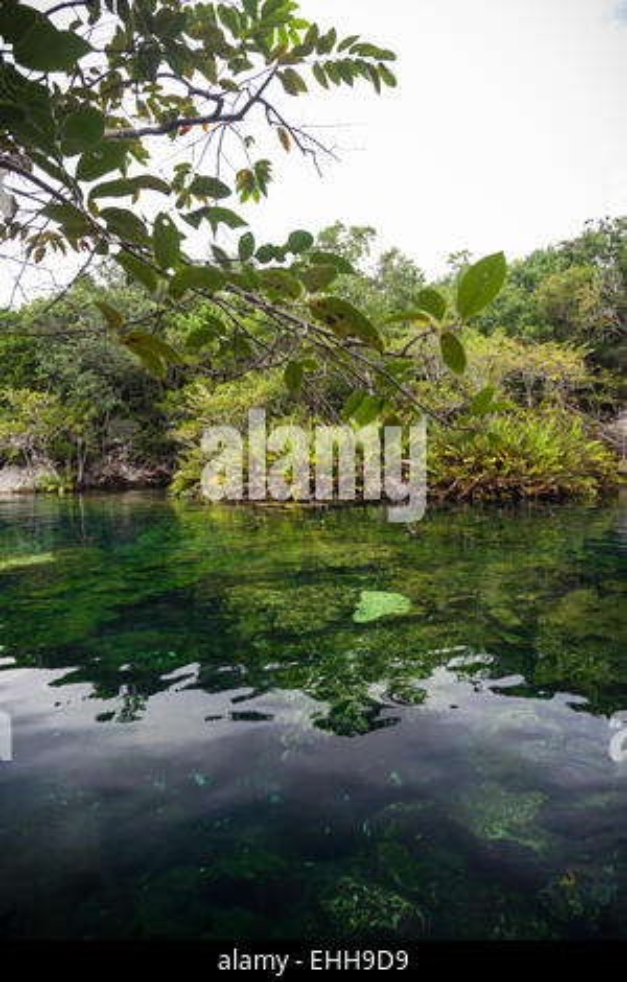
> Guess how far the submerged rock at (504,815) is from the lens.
11.7 ft
